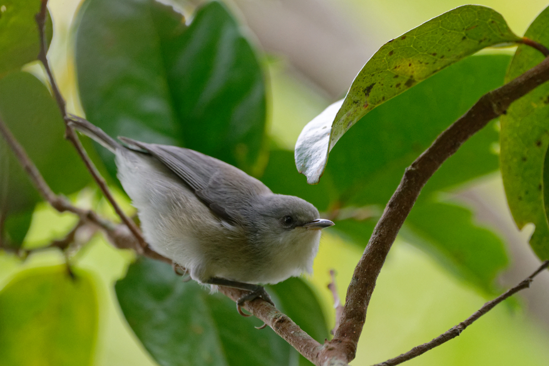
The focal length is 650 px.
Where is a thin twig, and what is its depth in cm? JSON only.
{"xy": [444, 335], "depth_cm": 20.6}
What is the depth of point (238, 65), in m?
0.343
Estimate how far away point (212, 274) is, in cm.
32.1
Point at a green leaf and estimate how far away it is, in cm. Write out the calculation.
Pixel: (400, 74)
Edges: (295, 153), (490, 9)
Apparent span = √((490 - 295)² + (153 - 9)²) = 242 px
True span ≈ 8.5 cm
Depth = focal length × true span / apparent span = 650 × 8.5 / 242 = 22.8 cm
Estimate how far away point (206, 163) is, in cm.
34.5
